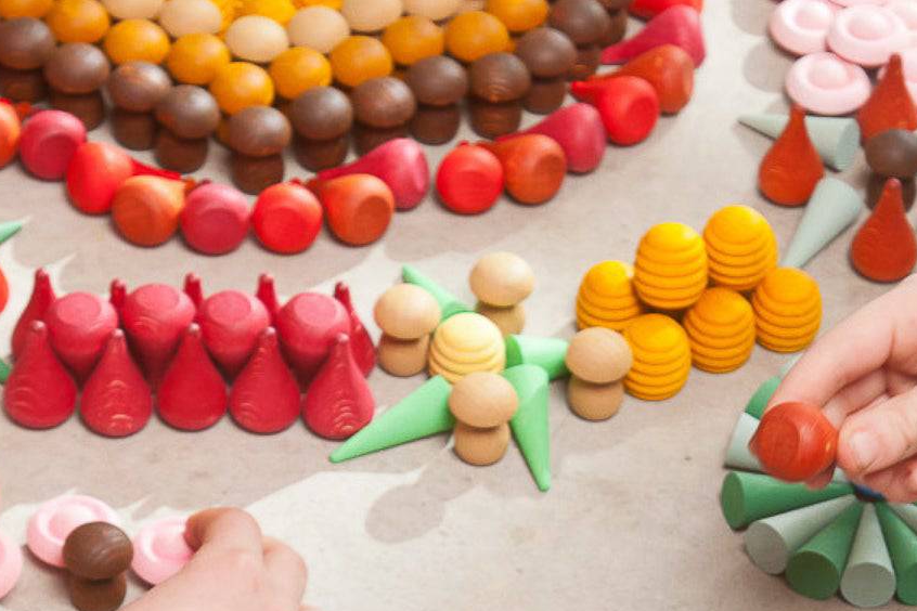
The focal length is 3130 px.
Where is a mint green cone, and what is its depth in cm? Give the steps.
Pixel: (402, 423)
Opposite edges: (331, 459), (451, 393)
Size in the image = sqrt((451 - 331)**2 + (459 - 393)**2) = 137 px
Real size ~ 4.5 cm
Distance from the camera = focal length * real size / size in the image = 3130 * 4.5 / 137 = 102.8 cm
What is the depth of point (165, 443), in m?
1.02
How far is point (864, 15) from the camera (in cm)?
116.3
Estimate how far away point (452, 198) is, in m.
1.09
